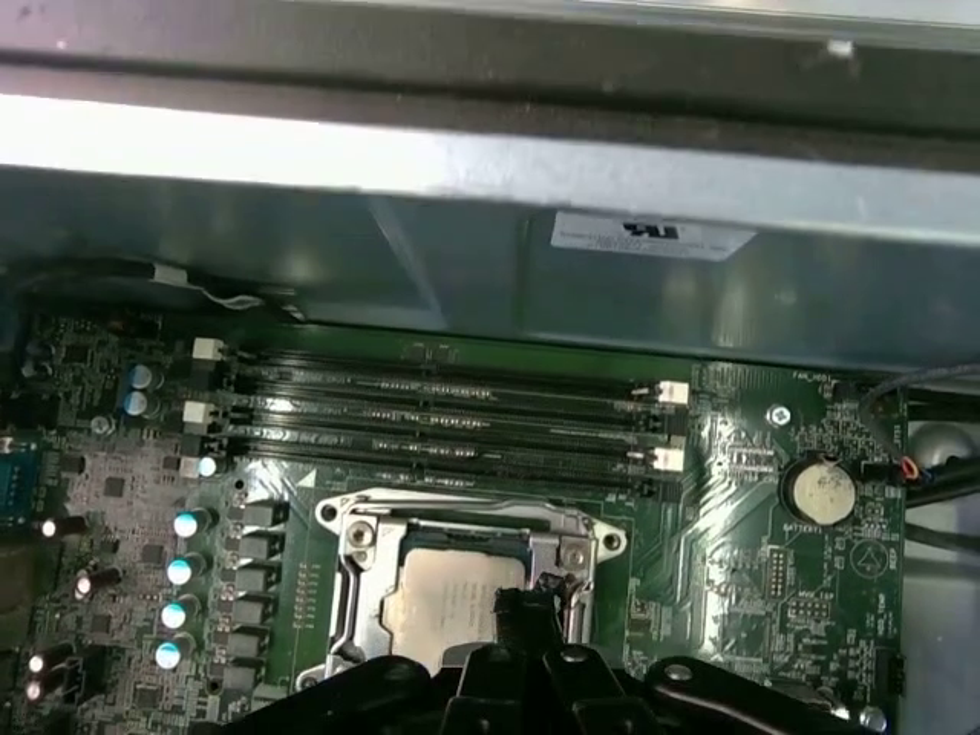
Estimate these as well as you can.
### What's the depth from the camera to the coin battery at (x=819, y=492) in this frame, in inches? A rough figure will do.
8

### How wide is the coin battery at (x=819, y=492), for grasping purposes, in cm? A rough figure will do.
2

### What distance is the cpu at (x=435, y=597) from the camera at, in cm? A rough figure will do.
19

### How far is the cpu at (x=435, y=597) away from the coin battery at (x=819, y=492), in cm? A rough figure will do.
13

